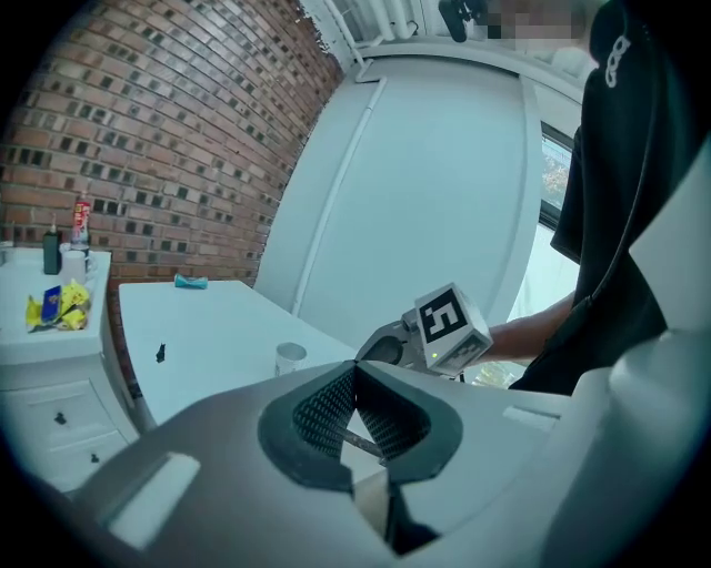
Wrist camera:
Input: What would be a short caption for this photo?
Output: Gripper's view of a white table by a brick wall
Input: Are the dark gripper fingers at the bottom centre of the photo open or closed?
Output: Closed, with the tips touching
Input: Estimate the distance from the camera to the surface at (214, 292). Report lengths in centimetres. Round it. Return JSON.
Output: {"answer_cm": 63}
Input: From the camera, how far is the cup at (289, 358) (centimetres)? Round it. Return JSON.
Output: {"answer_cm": 39}
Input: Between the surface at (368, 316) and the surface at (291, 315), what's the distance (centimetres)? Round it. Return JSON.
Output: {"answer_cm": 37}
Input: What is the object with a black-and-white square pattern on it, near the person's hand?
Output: It is a cube-shaped block with a printed fiducial marker, attached to a hand-held gripper.
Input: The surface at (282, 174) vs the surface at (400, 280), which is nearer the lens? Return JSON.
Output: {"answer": "surface at (400, 280)"}
